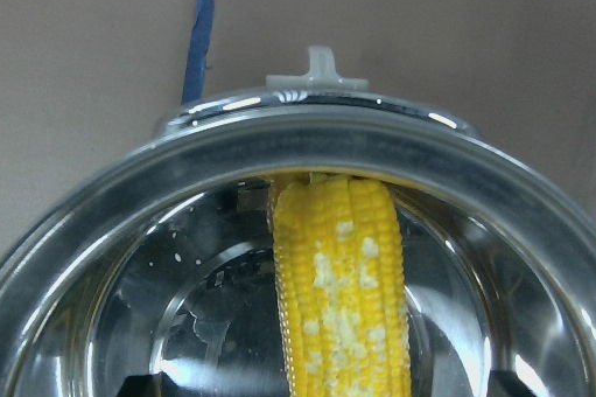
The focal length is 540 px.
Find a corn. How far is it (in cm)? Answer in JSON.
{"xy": [336, 232], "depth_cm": 19.2}
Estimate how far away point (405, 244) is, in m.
0.245
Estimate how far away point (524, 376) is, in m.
0.225
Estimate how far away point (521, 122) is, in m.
0.291
